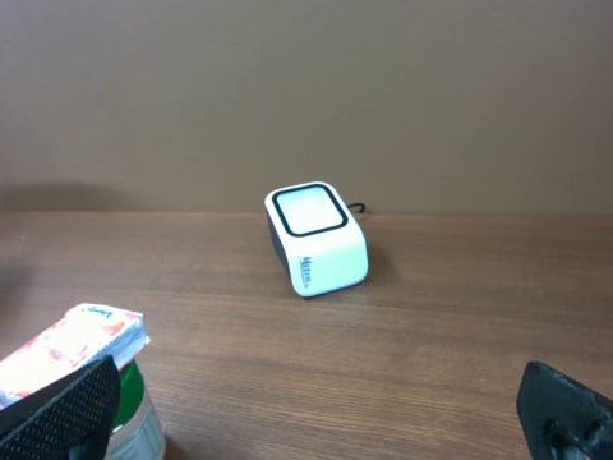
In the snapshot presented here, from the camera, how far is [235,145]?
64.4 centimetres

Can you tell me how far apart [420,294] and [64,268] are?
478mm

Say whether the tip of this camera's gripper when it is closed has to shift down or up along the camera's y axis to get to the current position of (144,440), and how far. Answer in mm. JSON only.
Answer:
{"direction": "down", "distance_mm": 99}

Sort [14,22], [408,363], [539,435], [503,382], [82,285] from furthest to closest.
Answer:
1. [14,22]
2. [82,285]
3. [408,363]
4. [503,382]
5. [539,435]

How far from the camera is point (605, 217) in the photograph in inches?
21.23

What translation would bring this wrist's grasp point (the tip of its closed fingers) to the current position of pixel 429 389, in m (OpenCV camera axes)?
(0.094, 0.091, 0.227)

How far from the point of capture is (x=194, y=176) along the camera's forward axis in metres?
0.691

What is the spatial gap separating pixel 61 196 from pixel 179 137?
29.7 cm

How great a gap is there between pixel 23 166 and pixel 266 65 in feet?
1.715

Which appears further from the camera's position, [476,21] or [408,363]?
[476,21]

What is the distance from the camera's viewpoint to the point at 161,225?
685 millimetres

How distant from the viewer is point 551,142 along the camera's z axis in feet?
1.721

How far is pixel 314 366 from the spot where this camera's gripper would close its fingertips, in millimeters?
277

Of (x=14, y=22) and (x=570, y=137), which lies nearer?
(x=570, y=137)

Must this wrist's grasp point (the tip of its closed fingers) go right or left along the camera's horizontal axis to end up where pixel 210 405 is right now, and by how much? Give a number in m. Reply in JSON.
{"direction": "left", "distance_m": 0.080}

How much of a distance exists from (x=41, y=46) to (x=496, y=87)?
67.5cm

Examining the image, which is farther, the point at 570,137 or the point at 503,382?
the point at 570,137

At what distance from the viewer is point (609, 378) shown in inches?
12.17

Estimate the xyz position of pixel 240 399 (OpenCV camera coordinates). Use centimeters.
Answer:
(-5.3, 13.6, 33.5)

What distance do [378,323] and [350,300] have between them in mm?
49

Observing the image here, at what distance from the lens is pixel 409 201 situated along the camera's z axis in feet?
2.015

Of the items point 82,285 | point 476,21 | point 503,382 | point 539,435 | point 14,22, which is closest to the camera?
point 539,435

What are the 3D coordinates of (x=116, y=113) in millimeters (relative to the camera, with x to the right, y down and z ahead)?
(-305, -188, 673)

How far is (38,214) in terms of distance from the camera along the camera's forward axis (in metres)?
0.804

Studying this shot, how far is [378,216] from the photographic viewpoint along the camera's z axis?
0.624 metres

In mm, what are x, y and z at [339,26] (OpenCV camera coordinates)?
(42, -261, 527)
